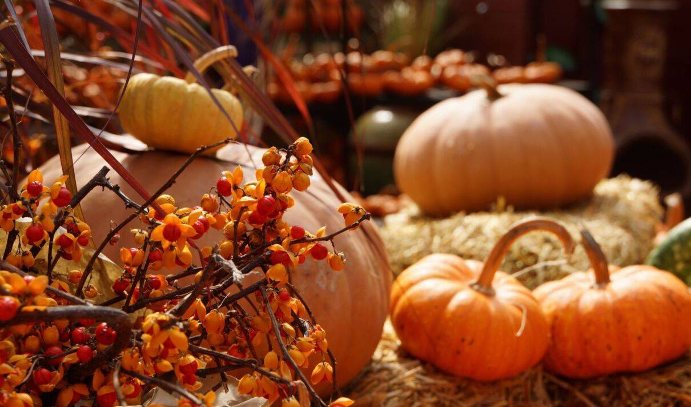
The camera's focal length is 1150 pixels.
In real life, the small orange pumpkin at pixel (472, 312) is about 17 cm long.
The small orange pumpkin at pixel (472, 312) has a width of 11 cm.
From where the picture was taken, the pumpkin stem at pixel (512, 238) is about 102 cm away.
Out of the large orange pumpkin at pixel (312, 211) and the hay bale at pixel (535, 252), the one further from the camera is the hay bale.
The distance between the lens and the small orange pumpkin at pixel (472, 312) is 100 cm.
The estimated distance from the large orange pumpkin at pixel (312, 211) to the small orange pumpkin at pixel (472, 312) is 17 cm.
